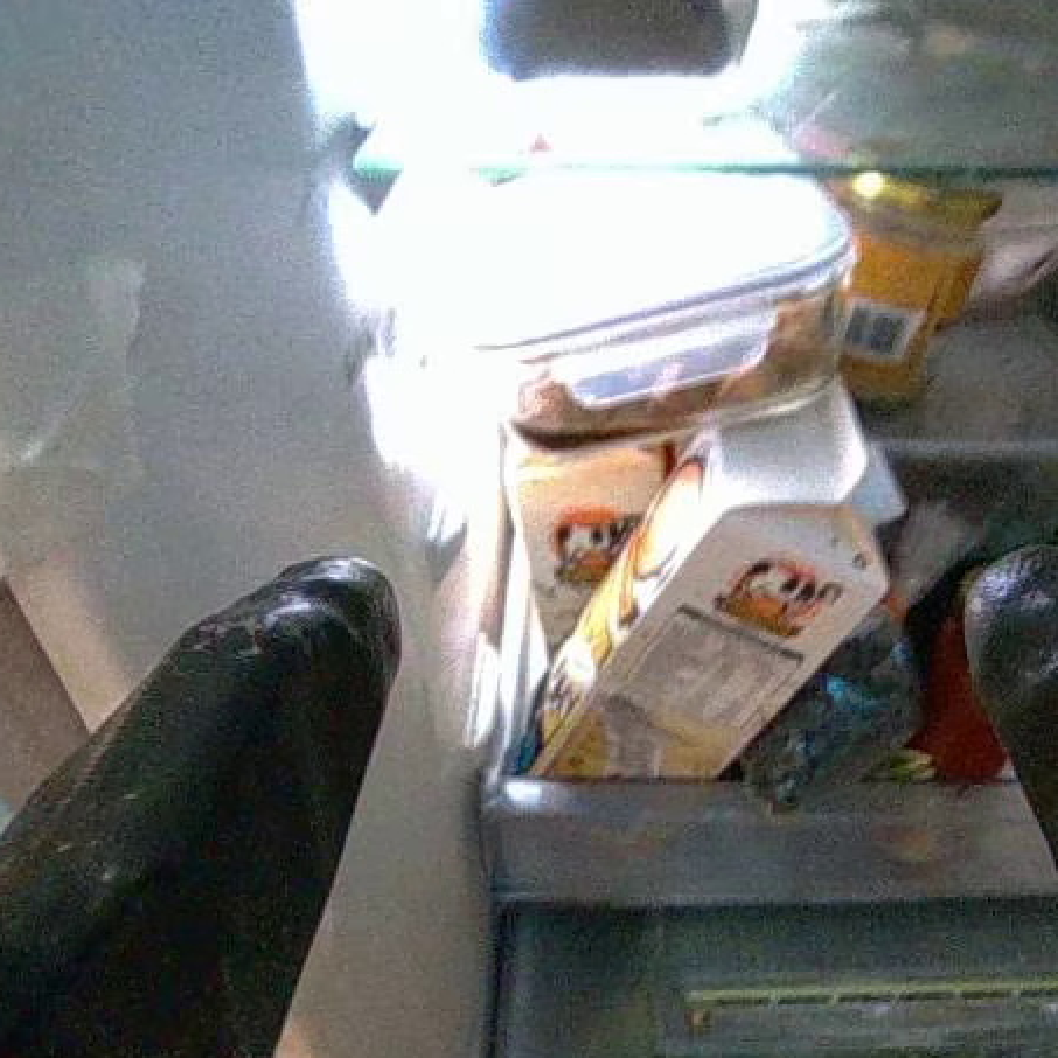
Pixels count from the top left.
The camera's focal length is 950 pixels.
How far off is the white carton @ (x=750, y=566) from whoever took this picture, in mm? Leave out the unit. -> 319
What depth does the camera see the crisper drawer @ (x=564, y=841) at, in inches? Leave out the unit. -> 16.0
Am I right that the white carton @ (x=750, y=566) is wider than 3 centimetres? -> Yep
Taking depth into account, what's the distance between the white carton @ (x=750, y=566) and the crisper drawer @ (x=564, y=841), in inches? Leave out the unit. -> 6.5
